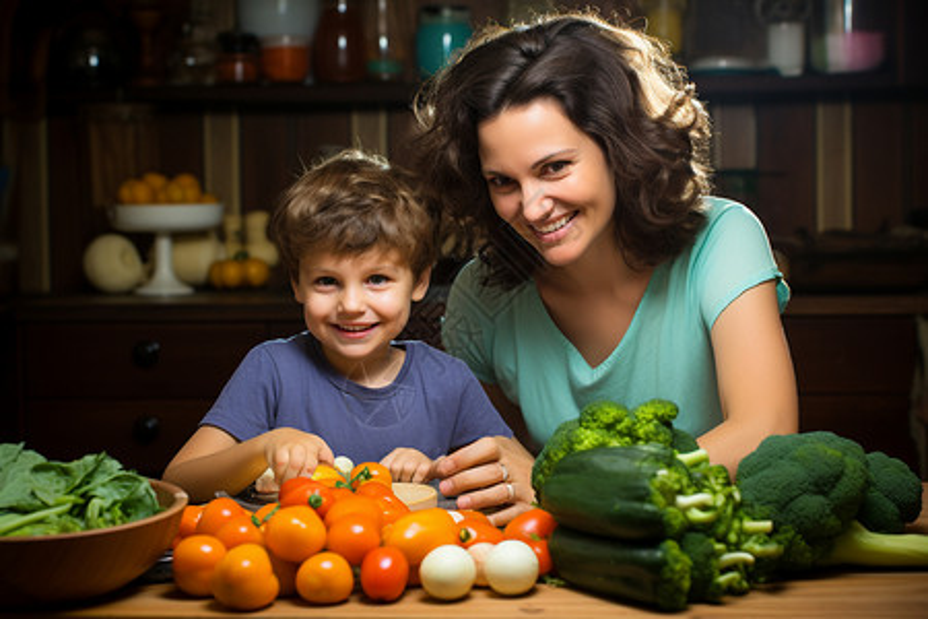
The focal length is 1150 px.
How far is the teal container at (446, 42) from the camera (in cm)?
307.4
